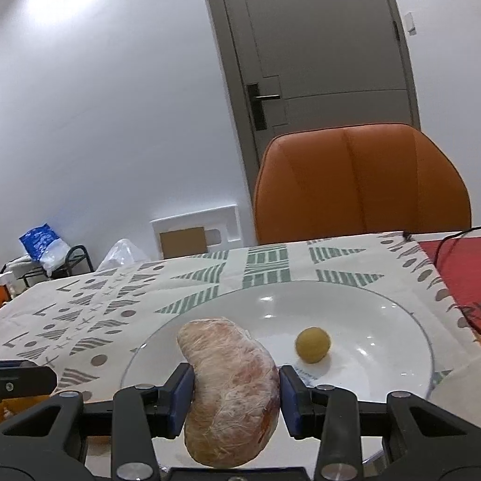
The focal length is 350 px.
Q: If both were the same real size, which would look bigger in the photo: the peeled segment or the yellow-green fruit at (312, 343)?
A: the peeled segment
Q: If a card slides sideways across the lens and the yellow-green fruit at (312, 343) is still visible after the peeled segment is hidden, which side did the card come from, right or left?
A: left
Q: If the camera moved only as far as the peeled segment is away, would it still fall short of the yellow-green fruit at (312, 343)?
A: yes
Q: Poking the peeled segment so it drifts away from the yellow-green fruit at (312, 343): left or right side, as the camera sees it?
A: right
